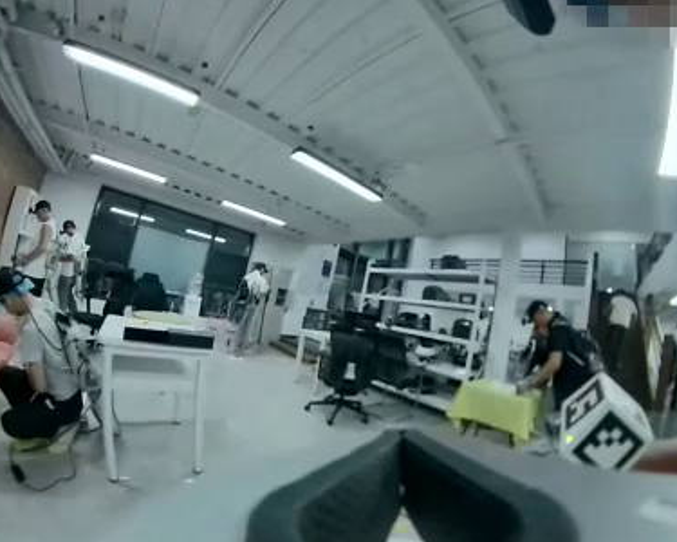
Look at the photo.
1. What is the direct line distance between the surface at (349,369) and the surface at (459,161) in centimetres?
247 cm
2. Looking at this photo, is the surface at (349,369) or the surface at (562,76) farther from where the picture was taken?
the surface at (349,369)
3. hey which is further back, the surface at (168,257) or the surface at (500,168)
the surface at (168,257)
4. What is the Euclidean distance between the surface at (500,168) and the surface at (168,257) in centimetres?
576 cm
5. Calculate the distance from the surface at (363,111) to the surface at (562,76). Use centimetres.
164 cm
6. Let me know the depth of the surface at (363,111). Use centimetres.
235 cm
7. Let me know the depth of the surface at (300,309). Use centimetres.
550 cm
